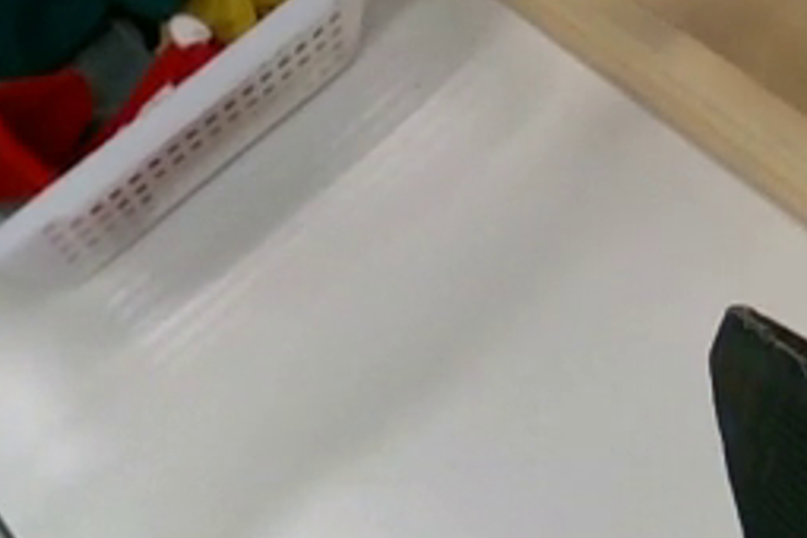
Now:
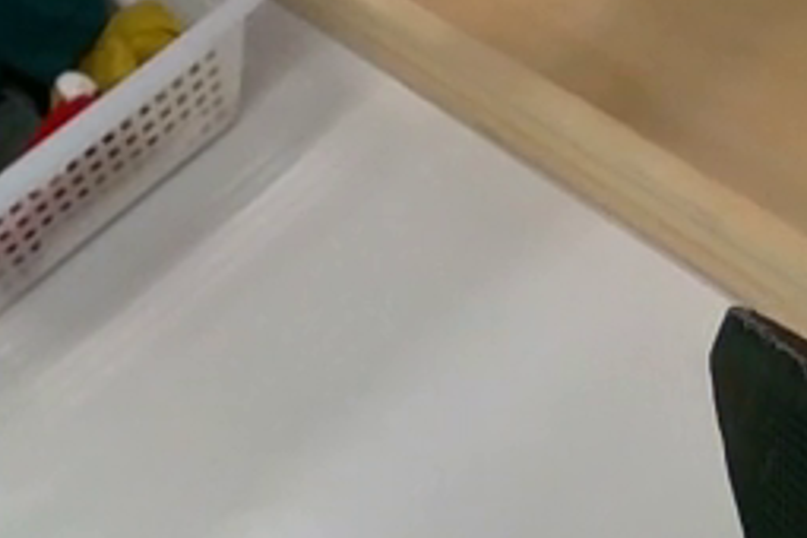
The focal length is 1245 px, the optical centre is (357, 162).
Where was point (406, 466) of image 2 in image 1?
[531, 458]
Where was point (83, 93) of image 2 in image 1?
[197, 41]
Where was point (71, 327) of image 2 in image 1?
[181, 282]
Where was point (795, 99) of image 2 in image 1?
out of view
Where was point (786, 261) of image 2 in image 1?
out of view
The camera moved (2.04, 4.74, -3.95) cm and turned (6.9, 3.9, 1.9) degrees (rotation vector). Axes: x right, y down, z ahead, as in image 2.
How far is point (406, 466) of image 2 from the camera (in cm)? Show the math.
Same point in image 1: (531, 458)
Lens distortion: small
Without the rotation = (531, 458) rotated by (-6.9, -3.9, -1.9) degrees = (462, 614)
Shift in y = 614 - 466 = 148 px
Pixels from centre = 614 - 162 = 452 px
Depth = (focal length · move down - pixels from centre · move ahead) / shift = (1245 · 4.74 - 452 · (-3.95)) / 148 = (5901.3 - (-1785.4)) / 148 = 7686.7 / 148 = 51.9 cm
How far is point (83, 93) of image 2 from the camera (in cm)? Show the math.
Same point in image 1: (197, 41)
Lens distortion: small
Without the rotation = (197, 41) rotated by (-6.9, -3.9, -1.9) degrees = (109, 198)
Shift in y = 198 - 93 = 105 px
Pixels from centre = 198 - 162 = 36 px
Depth = (focal length · move down - pixels from centre · move ahead) / shift = (1245 · 4.74 - 36 · (-3.95)) / 105 = (5901.3 - (-142.2)) / 105 = 6043.5 / 105 = 57.6 cm
